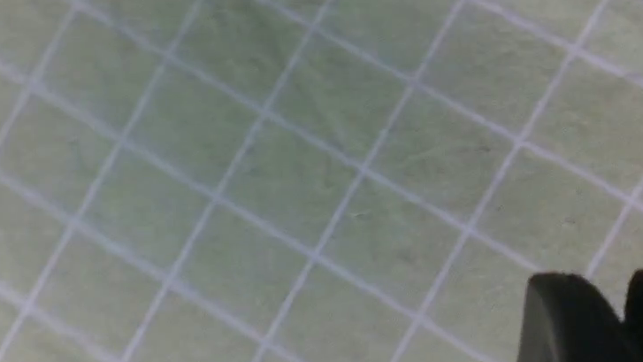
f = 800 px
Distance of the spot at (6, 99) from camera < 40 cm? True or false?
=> True
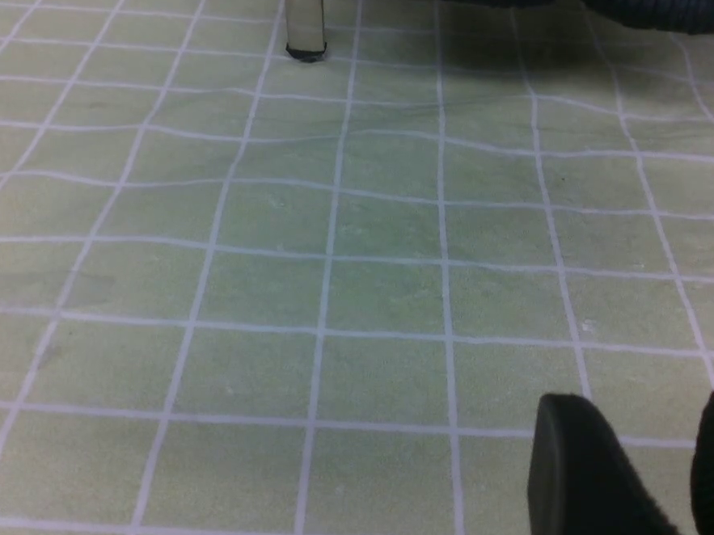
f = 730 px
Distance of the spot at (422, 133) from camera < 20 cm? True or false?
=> False
